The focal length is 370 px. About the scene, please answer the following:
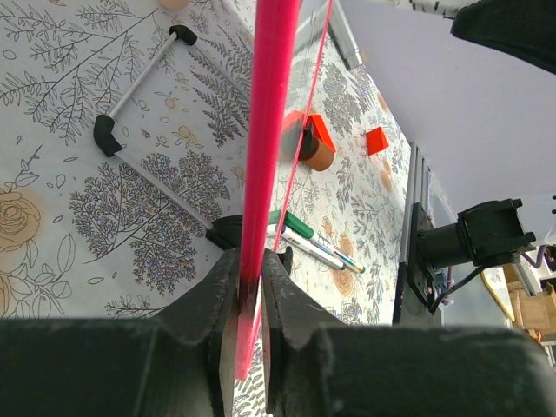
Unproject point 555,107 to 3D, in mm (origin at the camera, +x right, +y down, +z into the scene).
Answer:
(515, -188, 725)

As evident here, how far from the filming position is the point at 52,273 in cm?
17.4

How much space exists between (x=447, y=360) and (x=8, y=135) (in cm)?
21.5

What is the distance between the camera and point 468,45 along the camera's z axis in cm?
69.9

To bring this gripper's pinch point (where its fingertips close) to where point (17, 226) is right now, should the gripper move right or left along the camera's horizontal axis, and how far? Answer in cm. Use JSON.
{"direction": "left", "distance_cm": 11.2}

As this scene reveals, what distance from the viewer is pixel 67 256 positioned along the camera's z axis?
18.2 cm

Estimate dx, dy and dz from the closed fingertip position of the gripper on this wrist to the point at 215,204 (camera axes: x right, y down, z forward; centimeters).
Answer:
(-3.6, -2.3, 13.1)

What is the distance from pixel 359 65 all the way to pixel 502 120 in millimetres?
330

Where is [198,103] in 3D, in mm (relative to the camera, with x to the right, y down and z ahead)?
(-66, -86, 304)

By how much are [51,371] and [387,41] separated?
2.638 feet

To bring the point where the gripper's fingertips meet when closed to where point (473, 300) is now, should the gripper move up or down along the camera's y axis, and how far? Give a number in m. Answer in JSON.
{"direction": "down", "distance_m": 0.171}

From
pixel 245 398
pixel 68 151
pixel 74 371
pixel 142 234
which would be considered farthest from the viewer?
pixel 245 398

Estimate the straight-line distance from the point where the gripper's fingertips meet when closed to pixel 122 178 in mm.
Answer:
119

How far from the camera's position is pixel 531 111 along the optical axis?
2.427 feet

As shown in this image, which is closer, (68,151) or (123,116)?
(68,151)

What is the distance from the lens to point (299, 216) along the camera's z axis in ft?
1.207

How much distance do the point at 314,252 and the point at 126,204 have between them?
19.2 centimetres

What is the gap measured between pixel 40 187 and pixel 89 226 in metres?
0.031

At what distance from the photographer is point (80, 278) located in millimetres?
184

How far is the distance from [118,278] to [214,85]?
199 mm

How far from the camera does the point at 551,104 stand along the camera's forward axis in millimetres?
724

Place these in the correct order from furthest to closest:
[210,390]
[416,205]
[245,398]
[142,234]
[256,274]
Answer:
[416,205] → [245,398] → [142,234] → [256,274] → [210,390]

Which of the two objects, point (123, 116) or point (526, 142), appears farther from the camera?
point (526, 142)

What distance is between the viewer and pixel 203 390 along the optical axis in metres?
0.059

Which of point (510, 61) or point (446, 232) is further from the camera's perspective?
point (510, 61)

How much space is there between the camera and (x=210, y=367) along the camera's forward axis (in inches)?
2.64

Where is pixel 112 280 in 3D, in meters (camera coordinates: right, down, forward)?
(-0.091, 0.039, 0.197)
